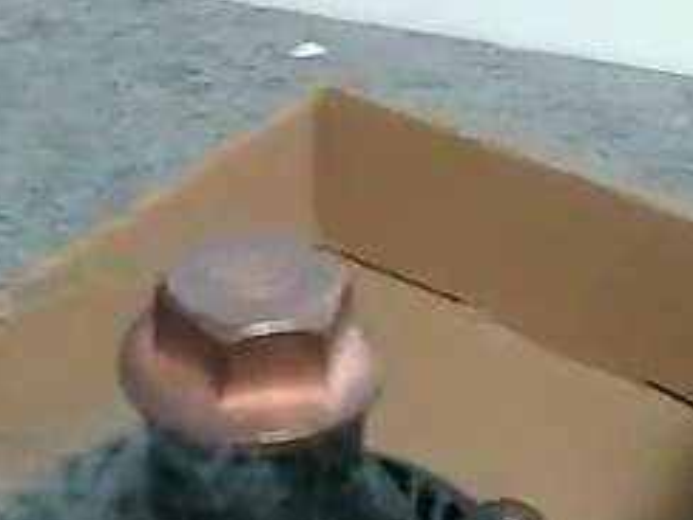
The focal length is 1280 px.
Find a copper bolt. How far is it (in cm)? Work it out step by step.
Location: (248, 350)
Endpoints: (127, 389), (349, 310)
Span in pixels = sqrt((349 - 127)**2 + (389 - 310)**2) = 236 px
True span ~ 1.8 cm
Depth = focal length * true span / span in pixels = 1280 * 1.8 / 236 = 9.8 cm
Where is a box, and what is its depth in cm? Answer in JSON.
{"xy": [614, 362], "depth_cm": 31.7}
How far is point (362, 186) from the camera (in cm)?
33.8
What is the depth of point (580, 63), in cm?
45.6
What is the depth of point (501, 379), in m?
0.317
